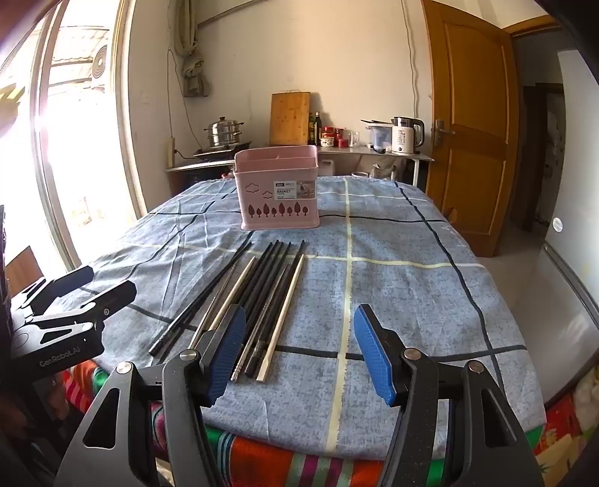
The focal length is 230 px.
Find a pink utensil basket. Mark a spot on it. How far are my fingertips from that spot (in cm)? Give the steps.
Where the fingertips would meet: pixel (299, 315), depth ≈ 12.9 cm
Pink utensil basket: pixel (275, 180), depth ≈ 37.6 cm
Ahead = object depth - fingertip depth = 37.6 - 12.9 = 24.7 cm
Right of the fingertips ≈ -3.8 cm
Down from the fingertips ≈ -15.7 cm
Straight-line distance = sqrt(ahead^2 + right^2 + down^2) = sqrt(24.7^2 + (-3.8)^2 + (-15.7)^2) = 29.5 cm
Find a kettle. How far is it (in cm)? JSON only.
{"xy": [402, 139], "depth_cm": 113.4}
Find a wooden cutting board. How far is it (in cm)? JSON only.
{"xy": [290, 109], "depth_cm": 151.1}
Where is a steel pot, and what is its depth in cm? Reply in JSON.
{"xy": [223, 132], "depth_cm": 142.7}
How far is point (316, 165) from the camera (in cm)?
39.4
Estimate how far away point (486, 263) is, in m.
1.40
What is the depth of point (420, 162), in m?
1.19
